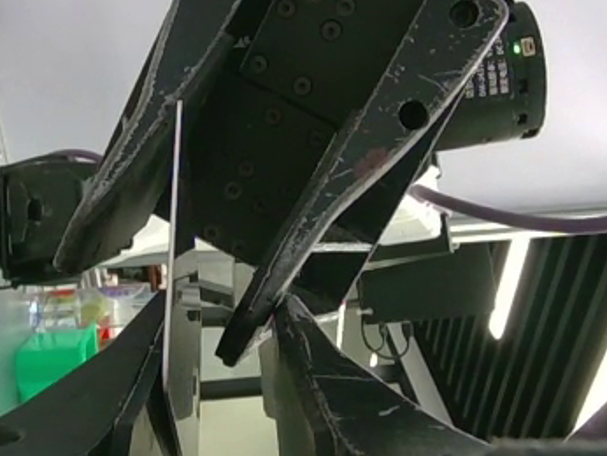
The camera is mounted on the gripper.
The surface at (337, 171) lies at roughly 0.17 m from the camera.
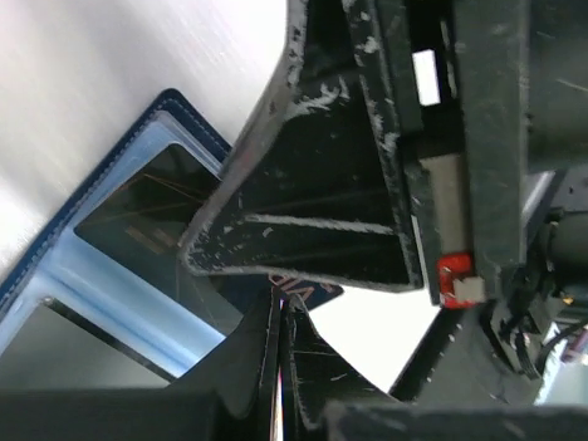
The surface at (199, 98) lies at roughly 0.20 m from the camera.
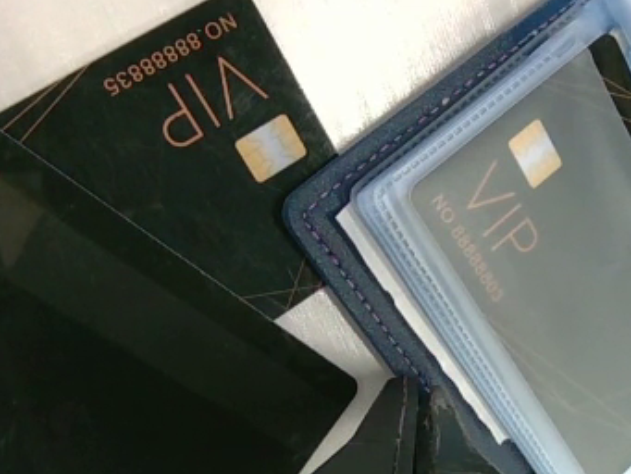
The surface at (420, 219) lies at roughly 0.13 m from the camera.
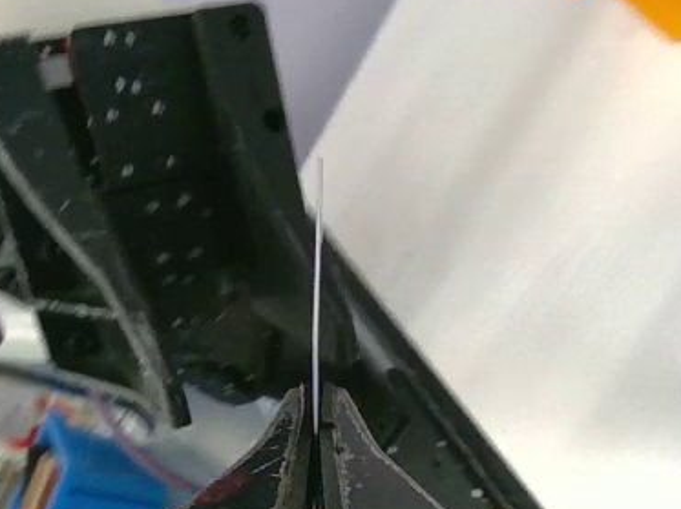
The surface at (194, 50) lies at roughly 0.23 m from the camera.
